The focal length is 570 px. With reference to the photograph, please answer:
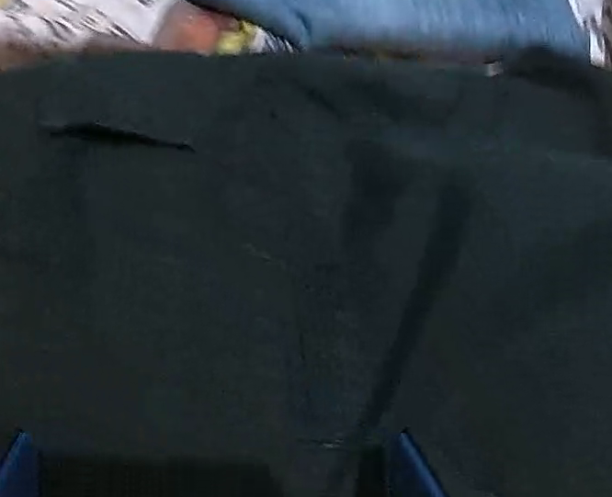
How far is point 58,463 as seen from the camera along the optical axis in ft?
0.364

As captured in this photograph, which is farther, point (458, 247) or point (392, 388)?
point (458, 247)

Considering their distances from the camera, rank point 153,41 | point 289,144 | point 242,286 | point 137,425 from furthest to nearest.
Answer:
point 153,41
point 289,144
point 242,286
point 137,425

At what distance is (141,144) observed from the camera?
0.512 feet

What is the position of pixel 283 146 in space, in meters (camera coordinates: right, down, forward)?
(-0.006, -0.031, 0.171)

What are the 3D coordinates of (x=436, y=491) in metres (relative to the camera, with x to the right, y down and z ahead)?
(0.024, 0.041, 0.090)

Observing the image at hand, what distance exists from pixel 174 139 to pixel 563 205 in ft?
0.397

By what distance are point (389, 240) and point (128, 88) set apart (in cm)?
9.0

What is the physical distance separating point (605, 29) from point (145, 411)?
0.308 metres

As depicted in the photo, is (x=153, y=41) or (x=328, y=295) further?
(x=153, y=41)

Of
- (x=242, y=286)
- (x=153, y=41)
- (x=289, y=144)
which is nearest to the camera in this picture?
(x=242, y=286)

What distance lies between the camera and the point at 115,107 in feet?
0.516

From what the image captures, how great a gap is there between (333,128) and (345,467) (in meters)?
0.105

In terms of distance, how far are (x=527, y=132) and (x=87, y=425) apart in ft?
0.570

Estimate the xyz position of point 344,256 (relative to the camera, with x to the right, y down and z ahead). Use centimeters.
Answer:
(1.1, 0.2, 15.7)

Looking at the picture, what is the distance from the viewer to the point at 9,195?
0.139m

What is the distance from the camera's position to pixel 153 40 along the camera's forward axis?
223 mm

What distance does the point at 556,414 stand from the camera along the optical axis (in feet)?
0.438

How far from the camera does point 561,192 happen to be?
0.168 meters

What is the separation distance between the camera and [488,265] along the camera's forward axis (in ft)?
0.510

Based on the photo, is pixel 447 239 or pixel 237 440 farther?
pixel 447 239

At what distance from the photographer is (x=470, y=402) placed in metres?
0.136
